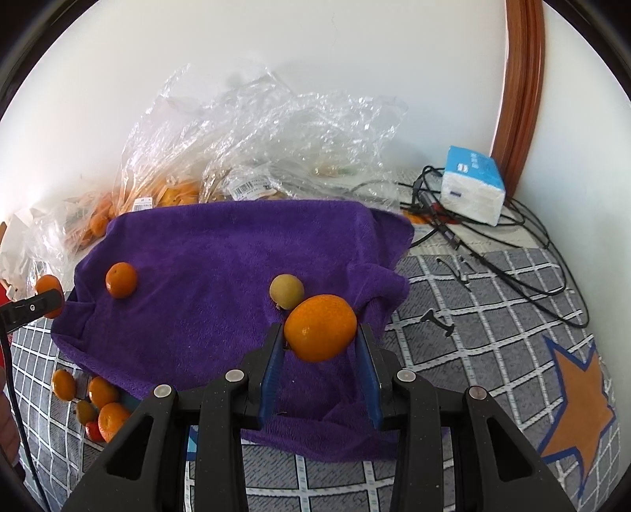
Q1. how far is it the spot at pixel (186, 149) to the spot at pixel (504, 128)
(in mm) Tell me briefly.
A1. Somewhere around 551 millimeters.

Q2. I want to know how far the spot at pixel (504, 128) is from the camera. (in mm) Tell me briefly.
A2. Looks like 302 millimeters.

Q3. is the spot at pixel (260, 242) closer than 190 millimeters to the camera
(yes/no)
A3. No.

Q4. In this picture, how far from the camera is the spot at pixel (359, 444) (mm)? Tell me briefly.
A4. It's about 104 millimeters away.

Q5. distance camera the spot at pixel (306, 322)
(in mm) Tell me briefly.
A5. Approximately 105 millimeters.

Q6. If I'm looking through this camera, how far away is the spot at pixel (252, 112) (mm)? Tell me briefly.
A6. It's 274 millimeters away.

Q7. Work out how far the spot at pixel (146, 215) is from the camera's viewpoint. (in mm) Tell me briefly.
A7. Estimated at 252 millimeters.

